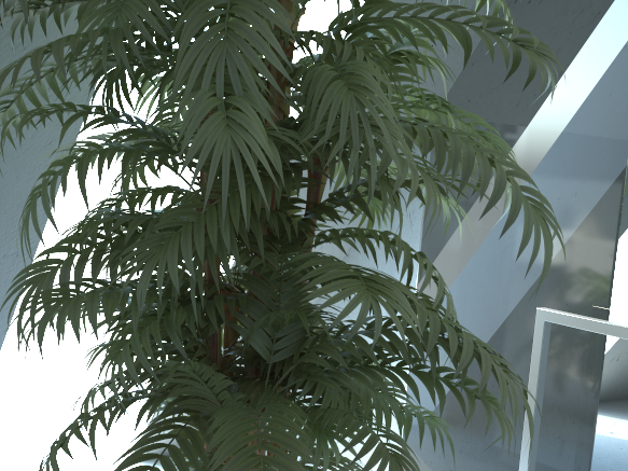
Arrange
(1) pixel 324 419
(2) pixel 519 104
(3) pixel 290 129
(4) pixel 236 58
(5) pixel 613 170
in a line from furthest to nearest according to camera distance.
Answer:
(2) pixel 519 104, (5) pixel 613 170, (1) pixel 324 419, (3) pixel 290 129, (4) pixel 236 58

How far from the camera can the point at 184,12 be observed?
1.36 metres

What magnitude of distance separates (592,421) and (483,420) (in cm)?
38

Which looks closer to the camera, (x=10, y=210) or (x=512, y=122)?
(x=10, y=210)

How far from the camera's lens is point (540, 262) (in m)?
2.63

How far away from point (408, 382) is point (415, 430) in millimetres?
1621

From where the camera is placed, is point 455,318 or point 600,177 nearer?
point 455,318

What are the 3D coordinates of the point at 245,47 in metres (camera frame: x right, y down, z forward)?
(-0.09, -0.24, 1.23)

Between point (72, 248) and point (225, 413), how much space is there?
13.4 inches

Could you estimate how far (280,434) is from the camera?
130cm

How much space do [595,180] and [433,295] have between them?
0.67 metres

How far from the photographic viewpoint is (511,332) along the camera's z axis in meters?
2.70

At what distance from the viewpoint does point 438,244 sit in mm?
2938

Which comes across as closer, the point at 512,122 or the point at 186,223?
the point at 186,223

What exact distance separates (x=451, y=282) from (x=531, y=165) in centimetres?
45

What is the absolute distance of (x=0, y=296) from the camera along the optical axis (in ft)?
8.84

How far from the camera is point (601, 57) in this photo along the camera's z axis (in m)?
2.49

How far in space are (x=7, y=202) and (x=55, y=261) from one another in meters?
1.13

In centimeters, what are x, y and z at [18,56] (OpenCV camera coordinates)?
(-68, -41, 218)

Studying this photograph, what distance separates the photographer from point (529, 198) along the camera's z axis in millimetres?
1335

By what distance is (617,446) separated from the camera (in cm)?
241

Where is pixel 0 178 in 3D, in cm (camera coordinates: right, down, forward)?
(-79, -14, 240)

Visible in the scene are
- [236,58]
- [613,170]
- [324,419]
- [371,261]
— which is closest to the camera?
[236,58]
